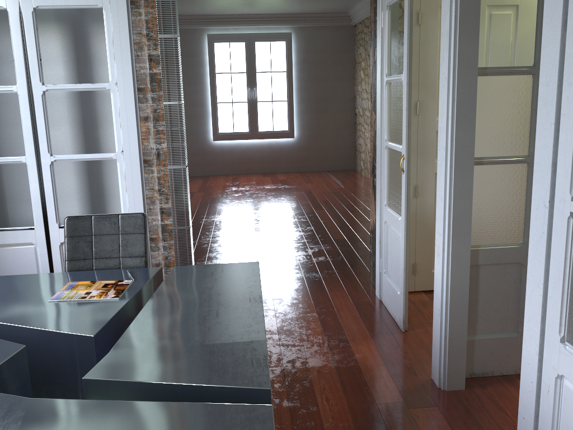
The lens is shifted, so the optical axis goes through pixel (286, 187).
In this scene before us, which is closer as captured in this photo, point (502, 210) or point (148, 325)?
point (148, 325)

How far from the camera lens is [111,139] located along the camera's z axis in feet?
11.3

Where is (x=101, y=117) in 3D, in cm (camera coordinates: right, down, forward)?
(-128, -48, 341)

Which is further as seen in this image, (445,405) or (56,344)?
(445,405)

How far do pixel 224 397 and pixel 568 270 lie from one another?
3.65 ft

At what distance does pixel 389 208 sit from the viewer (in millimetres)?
3394

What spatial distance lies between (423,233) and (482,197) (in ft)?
4.13

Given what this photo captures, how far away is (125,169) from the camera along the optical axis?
3.14m

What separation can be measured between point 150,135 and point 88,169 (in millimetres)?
677

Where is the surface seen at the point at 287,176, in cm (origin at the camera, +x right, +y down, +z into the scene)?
(2, -20, 936)

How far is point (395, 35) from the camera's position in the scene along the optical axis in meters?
3.09

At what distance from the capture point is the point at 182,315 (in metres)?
1.98

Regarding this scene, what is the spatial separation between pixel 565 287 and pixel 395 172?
69.3 inches

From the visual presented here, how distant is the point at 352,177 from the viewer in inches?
358

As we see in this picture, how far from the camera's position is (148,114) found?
308 cm

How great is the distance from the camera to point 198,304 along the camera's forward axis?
2075 mm

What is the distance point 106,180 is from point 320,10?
6.63m

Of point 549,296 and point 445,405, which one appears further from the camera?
point 445,405

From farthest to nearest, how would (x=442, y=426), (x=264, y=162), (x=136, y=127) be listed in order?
(x=264, y=162), (x=136, y=127), (x=442, y=426)

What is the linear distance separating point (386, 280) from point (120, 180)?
6.32 feet

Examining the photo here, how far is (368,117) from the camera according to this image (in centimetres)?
877

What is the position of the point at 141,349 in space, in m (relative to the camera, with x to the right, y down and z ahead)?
(-0.50, 0.56, 1.72)

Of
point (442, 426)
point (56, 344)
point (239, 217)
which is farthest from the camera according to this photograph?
point (239, 217)
